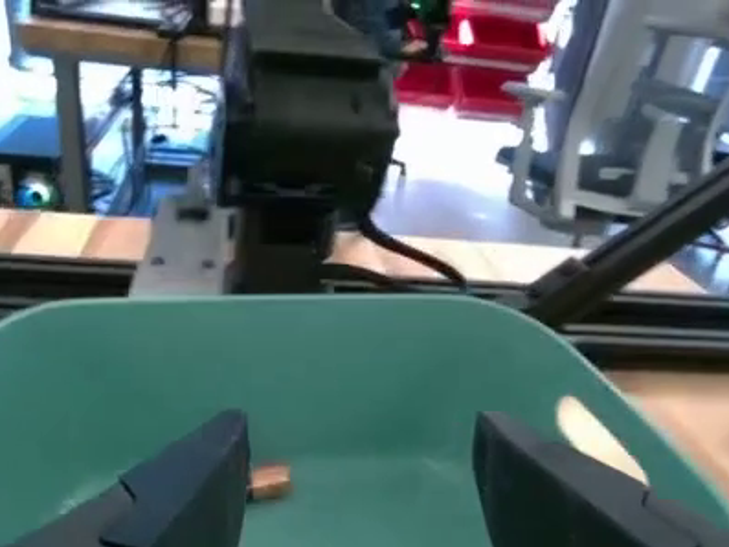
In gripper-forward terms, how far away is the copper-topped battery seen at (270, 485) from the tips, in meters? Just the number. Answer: 0.105
